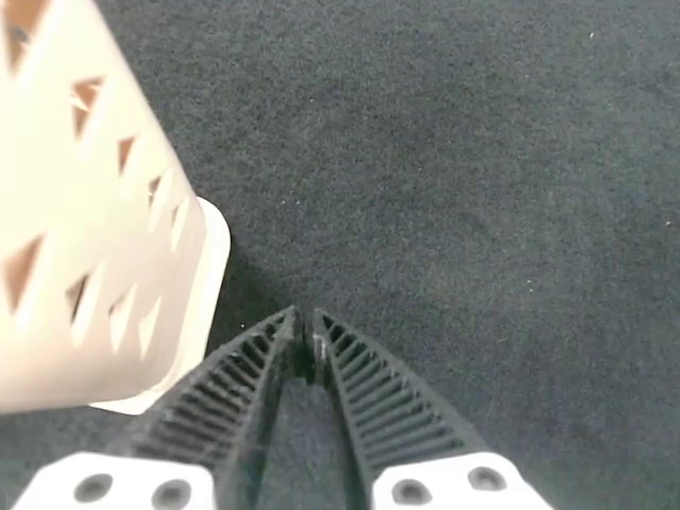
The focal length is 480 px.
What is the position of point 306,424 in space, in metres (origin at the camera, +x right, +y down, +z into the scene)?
(-0.013, 0.053, 0.150)

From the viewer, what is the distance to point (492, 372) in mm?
160

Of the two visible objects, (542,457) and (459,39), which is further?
(459,39)

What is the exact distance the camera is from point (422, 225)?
17.3 cm

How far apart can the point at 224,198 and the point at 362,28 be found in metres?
0.091

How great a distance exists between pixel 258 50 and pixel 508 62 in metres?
0.101

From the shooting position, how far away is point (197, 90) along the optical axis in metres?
0.181

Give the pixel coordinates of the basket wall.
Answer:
(73,214)

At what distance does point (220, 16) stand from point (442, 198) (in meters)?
0.114

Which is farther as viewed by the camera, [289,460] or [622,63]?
[622,63]

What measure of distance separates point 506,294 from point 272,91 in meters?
0.115

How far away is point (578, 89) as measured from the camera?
0.640 feet

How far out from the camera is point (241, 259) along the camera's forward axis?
164 millimetres

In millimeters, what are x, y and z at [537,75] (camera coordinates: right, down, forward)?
(76, -73, 195)

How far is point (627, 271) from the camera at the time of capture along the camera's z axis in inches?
6.88

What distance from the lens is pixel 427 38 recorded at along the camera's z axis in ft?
0.644

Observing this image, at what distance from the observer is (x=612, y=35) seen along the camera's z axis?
0.205 metres
